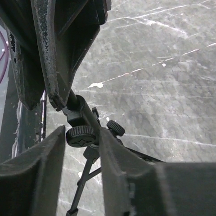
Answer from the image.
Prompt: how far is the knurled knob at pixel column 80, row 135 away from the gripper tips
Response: Approx. 6 millimeters.

